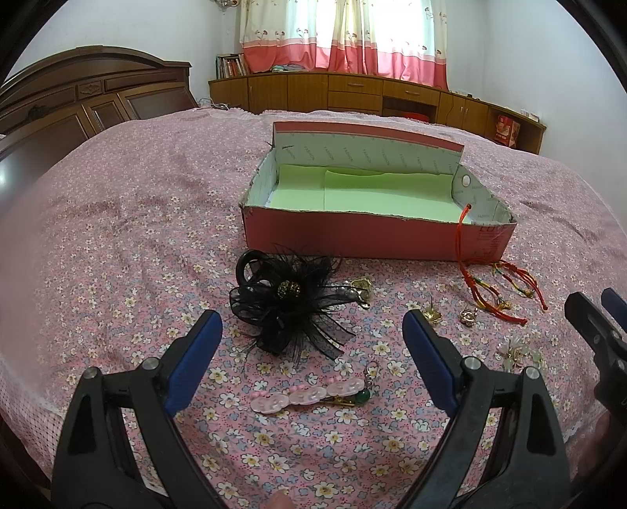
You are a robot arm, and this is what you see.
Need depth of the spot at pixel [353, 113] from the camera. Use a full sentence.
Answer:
The spot at pixel [353, 113] lies at roughly 116 cm from the camera.
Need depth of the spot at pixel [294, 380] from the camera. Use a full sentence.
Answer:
The spot at pixel [294, 380] lies at roughly 13 cm from the camera.
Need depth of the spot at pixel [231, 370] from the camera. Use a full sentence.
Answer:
The spot at pixel [231, 370] lies at roughly 13 cm from the camera.
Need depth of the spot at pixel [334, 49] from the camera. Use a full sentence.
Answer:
The spot at pixel [334, 49] lies at roughly 182 cm from the camera.
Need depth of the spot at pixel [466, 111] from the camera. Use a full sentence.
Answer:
The spot at pixel [466, 111] lies at roughly 170 cm from the camera.
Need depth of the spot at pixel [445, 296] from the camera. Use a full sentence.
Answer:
The spot at pixel [445, 296] lies at roughly 18 cm from the camera.
